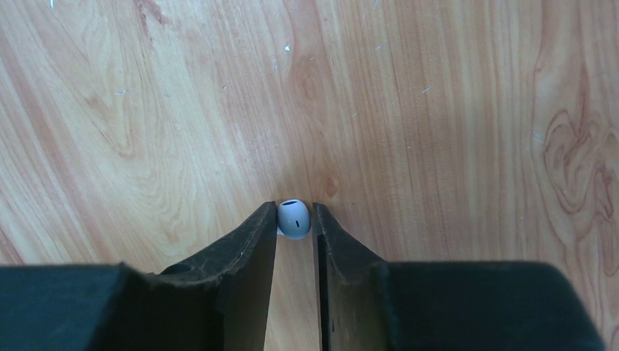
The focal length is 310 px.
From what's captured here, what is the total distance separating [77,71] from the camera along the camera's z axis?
0.476ft

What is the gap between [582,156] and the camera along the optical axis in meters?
0.128

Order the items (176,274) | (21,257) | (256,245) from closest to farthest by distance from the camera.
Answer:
1. (176,274)
2. (256,245)
3. (21,257)

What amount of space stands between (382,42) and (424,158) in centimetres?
5.2

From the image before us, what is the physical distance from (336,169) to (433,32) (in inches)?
2.66

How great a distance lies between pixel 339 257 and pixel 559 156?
4.39 inches

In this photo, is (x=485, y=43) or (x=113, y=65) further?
(x=113, y=65)

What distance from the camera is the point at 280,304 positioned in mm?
172

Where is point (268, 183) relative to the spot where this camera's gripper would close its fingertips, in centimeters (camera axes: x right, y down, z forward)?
(-1.2, -1.3, 0.1)

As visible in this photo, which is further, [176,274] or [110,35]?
[110,35]

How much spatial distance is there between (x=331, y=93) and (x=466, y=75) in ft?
0.179

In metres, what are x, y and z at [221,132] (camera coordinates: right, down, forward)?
(-0.039, -0.019, 0.145)

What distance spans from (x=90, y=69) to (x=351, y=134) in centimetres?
12.4

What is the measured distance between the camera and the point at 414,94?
129mm

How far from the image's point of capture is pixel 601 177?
12.9cm

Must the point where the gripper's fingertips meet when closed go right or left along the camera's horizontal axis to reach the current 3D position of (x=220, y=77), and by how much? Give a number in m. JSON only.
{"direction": "left", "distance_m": 0.032}

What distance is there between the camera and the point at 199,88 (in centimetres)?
14.0

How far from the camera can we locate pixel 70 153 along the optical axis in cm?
16.0

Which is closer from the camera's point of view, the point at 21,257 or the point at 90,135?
the point at 90,135

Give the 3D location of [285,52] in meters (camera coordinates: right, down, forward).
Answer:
(-0.009, -0.051, 0.130)

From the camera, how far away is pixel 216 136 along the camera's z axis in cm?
14.6

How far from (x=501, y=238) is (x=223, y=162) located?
0.135 metres

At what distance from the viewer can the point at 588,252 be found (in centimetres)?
14.0

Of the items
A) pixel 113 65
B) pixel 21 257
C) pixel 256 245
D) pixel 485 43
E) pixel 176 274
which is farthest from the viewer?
pixel 21 257

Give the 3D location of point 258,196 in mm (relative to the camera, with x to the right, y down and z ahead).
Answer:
(-23, 11, 153)

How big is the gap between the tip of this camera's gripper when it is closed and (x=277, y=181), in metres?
0.016

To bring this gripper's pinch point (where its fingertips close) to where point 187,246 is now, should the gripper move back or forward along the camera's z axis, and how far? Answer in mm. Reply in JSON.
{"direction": "forward", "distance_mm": 19}
